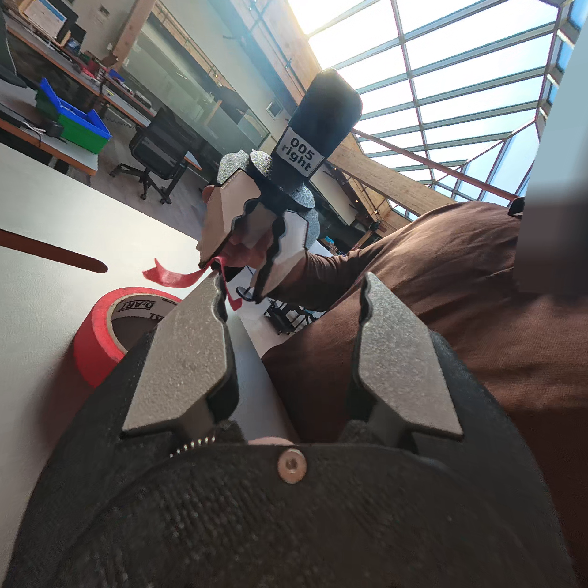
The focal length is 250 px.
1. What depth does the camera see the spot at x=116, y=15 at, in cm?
roughly 439.7 centimetres
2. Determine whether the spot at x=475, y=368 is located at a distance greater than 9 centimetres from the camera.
yes
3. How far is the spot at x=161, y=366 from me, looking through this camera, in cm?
roughly 7.6 centimetres
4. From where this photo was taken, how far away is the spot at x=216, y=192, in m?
roughly 0.165 metres
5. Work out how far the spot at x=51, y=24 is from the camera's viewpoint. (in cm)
roughly 253.7 centimetres
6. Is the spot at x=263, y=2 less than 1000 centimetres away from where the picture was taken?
yes
